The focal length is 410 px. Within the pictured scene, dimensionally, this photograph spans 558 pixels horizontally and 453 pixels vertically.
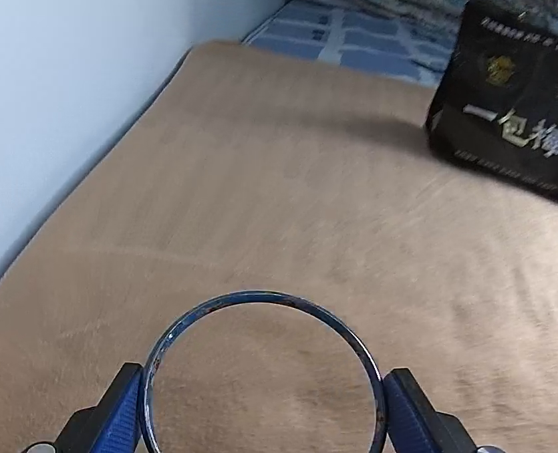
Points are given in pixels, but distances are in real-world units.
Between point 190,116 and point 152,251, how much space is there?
0.175 meters

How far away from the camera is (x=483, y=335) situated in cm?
21.3

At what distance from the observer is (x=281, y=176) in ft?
1.003

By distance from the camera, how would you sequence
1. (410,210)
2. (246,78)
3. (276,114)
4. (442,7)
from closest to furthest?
(410,210), (276,114), (246,78), (442,7)

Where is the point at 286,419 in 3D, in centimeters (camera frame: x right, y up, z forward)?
(0.4, -8.5, 16.8)

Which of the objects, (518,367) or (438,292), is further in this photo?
(438,292)

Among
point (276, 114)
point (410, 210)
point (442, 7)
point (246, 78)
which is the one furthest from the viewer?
point (442, 7)

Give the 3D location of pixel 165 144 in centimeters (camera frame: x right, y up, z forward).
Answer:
(-9.2, 6.8, 32.6)

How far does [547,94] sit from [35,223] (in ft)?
1.452

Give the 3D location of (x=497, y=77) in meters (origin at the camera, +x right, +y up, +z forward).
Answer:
(0.195, 0.138, 0.316)

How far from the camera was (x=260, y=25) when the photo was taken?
0.763 meters

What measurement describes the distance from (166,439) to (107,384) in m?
0.039

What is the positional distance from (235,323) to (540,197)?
0.321 metres

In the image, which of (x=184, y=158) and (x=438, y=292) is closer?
(x=438, y=292)

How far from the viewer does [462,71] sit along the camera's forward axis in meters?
0.320

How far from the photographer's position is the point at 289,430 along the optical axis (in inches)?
6.46

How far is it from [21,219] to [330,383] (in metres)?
0.222

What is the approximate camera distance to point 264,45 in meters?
0.632

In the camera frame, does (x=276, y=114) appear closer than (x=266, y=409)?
No

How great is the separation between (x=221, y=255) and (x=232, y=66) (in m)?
0.300

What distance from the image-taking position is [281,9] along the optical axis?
0.908 meters

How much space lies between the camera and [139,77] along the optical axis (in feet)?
1.217

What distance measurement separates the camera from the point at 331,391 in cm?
18.1
